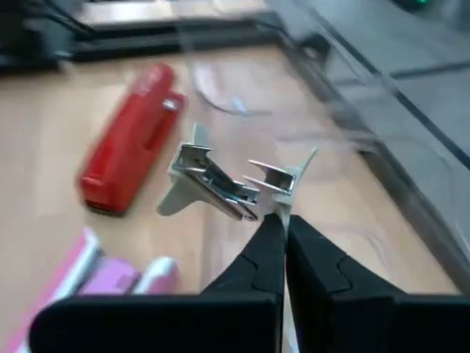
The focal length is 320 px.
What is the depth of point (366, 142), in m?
0.362
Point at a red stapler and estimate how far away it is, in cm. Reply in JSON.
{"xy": [124, 155], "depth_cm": 27.5}
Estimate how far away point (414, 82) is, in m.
1.989
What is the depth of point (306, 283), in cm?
7.5
